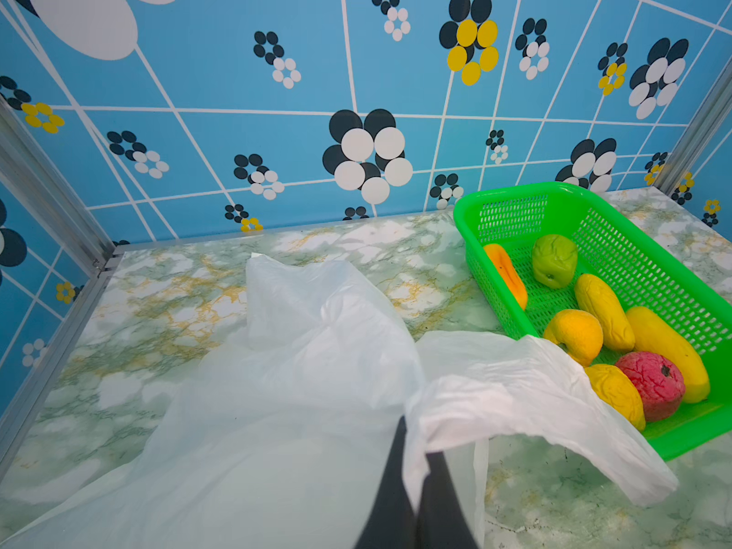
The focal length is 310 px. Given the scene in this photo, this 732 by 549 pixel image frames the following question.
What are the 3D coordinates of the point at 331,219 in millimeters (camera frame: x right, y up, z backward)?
(-61, 105, -625)

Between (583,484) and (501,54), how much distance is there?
557mm

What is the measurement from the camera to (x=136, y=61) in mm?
428

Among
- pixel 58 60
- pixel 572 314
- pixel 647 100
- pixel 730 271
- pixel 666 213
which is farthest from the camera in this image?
pixel 666 213

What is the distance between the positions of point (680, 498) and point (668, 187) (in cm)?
68.5

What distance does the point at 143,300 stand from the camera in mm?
498

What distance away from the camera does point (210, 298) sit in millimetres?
491

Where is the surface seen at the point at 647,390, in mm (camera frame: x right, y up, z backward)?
(304, -118, -295)

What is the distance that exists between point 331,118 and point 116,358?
1.372 feet

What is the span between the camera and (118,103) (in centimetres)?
45.9

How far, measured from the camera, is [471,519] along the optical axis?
0.265 meters

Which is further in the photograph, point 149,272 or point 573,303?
point 149,272

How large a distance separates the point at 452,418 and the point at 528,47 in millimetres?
580

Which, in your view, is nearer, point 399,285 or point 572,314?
point 572,314

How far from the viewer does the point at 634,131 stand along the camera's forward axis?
1.827 feet

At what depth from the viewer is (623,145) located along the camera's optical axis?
57.7 centimetres

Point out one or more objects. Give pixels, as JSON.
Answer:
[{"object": "bag", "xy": [288, 380]}]

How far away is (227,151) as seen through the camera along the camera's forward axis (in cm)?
51.6
